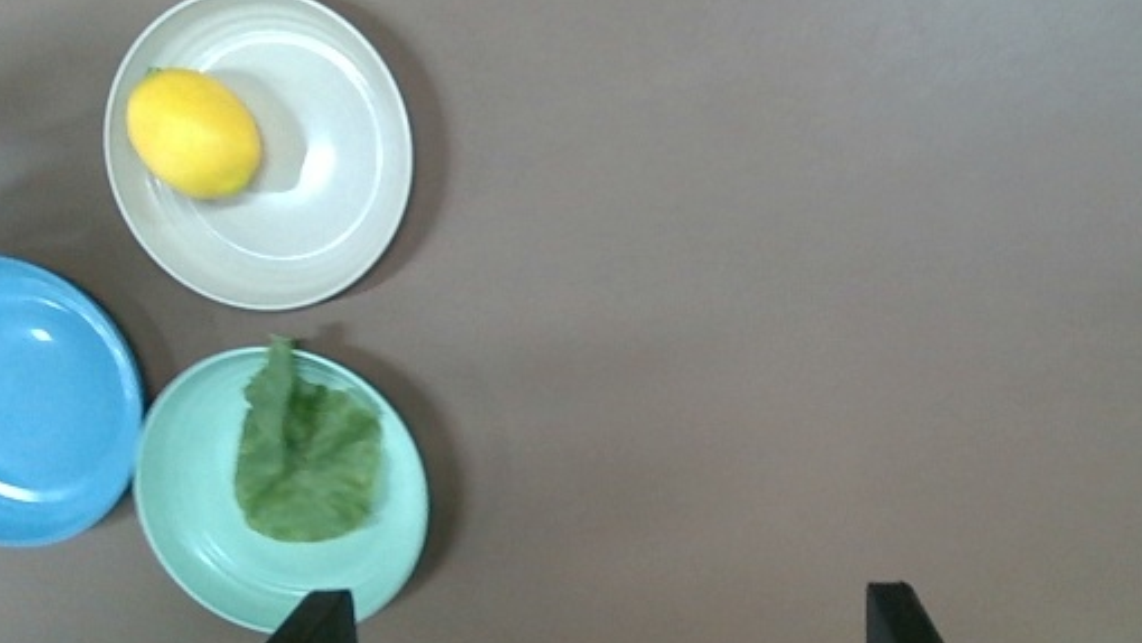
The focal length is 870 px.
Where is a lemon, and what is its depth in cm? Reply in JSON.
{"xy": [195, 135], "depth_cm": 49.7}
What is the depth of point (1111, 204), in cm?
51.9
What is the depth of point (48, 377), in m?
0.58
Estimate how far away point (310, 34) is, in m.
0.53
